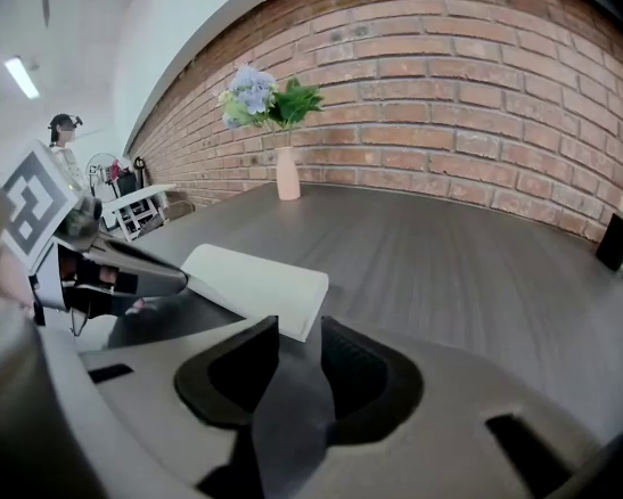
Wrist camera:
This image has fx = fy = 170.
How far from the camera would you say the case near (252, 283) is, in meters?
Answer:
0.149m.
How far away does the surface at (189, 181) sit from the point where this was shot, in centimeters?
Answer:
100.5cm.
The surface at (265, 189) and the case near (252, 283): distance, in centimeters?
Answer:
45.6cm.
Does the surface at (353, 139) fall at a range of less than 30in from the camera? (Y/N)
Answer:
Y.
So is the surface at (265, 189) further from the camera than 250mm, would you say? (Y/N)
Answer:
Y.
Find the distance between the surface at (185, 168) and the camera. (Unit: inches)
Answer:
37.8in.
